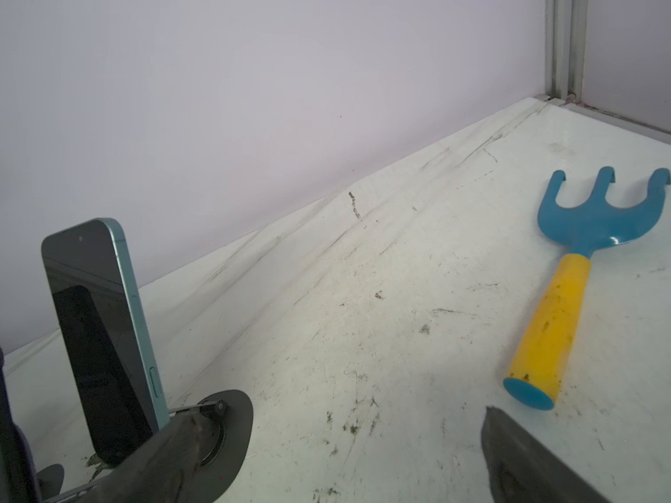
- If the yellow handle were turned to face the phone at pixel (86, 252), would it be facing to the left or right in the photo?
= left
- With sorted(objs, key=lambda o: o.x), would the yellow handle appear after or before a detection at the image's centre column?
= after
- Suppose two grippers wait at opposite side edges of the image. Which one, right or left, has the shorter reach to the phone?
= left
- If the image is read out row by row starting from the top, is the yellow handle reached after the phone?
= yes
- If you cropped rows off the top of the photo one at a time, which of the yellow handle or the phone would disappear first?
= the phone
